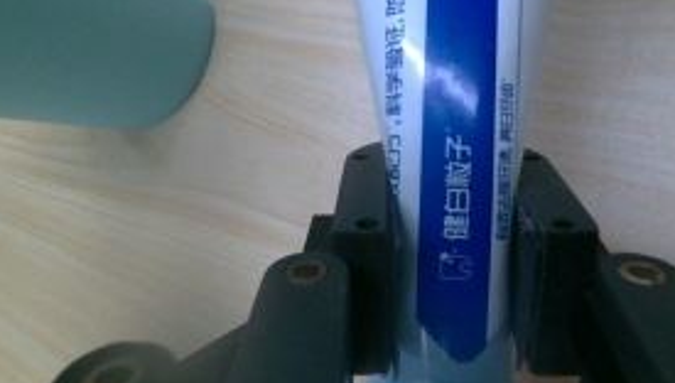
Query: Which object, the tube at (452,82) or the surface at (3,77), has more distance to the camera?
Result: surface at (3,77)
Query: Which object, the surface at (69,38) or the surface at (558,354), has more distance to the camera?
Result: surface at (69,38)
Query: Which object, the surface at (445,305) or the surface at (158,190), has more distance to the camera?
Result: surface at (158,190)
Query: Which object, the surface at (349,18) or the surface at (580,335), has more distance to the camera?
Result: surface at (349,18)
